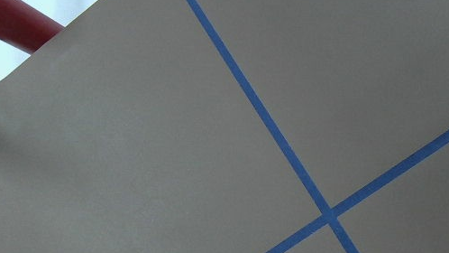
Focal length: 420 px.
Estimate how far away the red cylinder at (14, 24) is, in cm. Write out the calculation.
Real span ≈ 5.8 cm
Opposite edges: (5, 41), (27, 5)
Span in pixels = √((27 - 5)² + (41 - 5)²) = 42 px
Distance from the camera = focal length · real span / span in pixels = 420 · 5.8 / 42 = 58.0 cm
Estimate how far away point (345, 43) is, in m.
0.437
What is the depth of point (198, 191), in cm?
45.3
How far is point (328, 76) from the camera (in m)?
0.436
